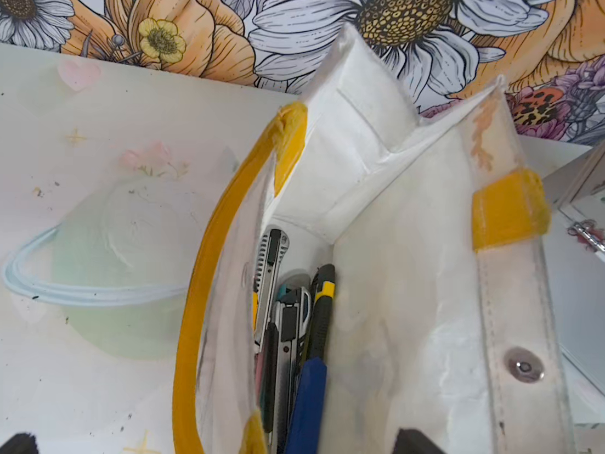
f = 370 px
Point (229, 22) appears at a camera distance of 44.3 cm.
The vector from point (574, 138) to point (324, 113) has a length of 63.1 cm.
Of point (192, 129) and point (324, 113), the camera is farther from point (192, 129).
The straight-line distance between point (384, 139) and point (192, 129) is 25.2 cm.
In this photo, of point (384, 139) and point (574, 138), the one closer to the camera is point (384, 139).
The camera is separated from point (542, 93) by 63.7 cm.
distance from point (542, 93) to point (529, 208) is roughly 47.2 cm
